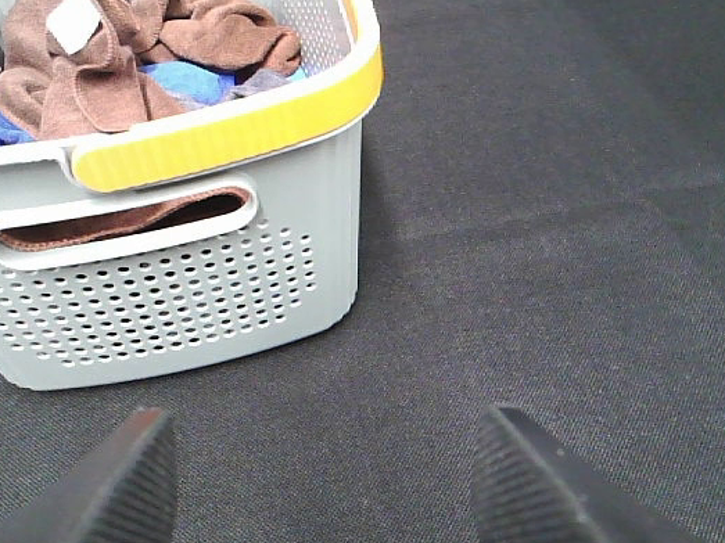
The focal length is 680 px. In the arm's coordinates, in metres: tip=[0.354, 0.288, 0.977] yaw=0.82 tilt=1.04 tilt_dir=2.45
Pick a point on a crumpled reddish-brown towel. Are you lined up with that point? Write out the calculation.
Crumpled reddish-brown towel: pixel (89, 86)
Going straight down, the gripper lands: below the image
Offset right in the image ~ -0.154 m
Offset up in the image ~ 0.307 m
Image right, in the arm's axes = (cos(yaw), sin(yaw)) = (cos(0.82), sin(0.82)) = (0.682, 0.731)
Image up, in the arm's axes = (-sin(yaw), cos(yaw)) = (-0.731, 0.682)
Move = offset right * image right + offset up * image up = -0.154 * (0.682, 0.731) + 0.307 * (-0.731, 0.682) = (-0.329, 0.097) m
Target = tip + move = (0.354, 0.288) + (-0.329, 0.097) = (0.025, 0.385) m
Length of the move = sqrt((-0.329)**2 + 0.097**2) = 0.343 m
Lined up (within 0.02 m)? 0.343 >= 0.02, so no
